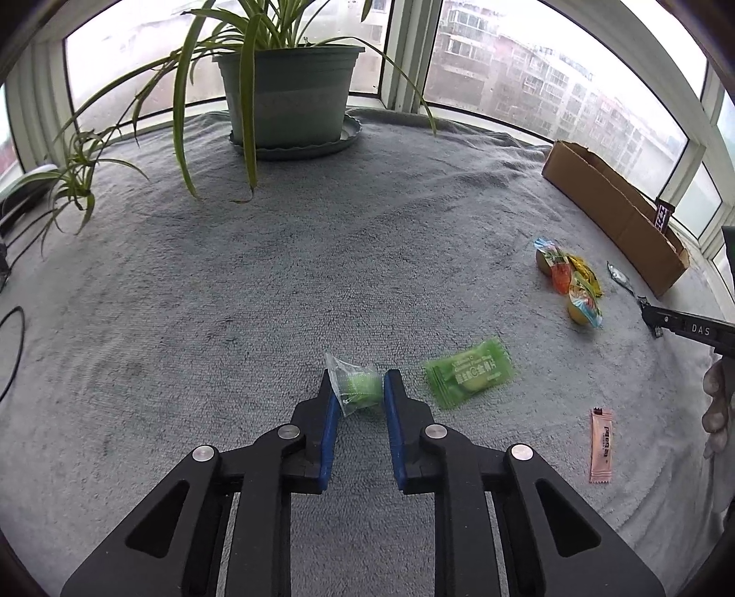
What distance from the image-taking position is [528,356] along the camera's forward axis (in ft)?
0.474

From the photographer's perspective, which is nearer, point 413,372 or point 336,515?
point 336,515

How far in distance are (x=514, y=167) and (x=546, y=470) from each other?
1.236 feet

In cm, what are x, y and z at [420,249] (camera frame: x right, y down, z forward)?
(4.0, -3.8, 18.6)

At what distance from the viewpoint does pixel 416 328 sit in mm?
149

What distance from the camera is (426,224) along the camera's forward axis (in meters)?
0.203

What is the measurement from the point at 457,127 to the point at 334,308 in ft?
1.263

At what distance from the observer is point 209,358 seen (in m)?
0.125

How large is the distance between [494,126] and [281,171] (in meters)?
0.386

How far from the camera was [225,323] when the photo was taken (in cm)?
13.8

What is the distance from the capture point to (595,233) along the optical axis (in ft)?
0.831

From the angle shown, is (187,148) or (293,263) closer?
(293,263)

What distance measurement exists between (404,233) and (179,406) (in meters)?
0.175

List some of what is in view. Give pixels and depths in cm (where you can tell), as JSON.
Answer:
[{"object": "potted spider plant", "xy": [285, 92], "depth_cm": 18.4}, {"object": "pink stick sachet", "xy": [602, 445]}, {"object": "green flat sachet", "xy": [468, 376], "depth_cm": 13.1}, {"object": "grey blanket", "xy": [275, 275], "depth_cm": 15.9}, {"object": "small clear-wrapped green candy", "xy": [356, 388]}]

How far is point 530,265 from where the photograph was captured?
193 millimetres

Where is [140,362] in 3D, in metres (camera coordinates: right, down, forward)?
(-0.120, 0.031, 0.116)

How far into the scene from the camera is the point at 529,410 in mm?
125
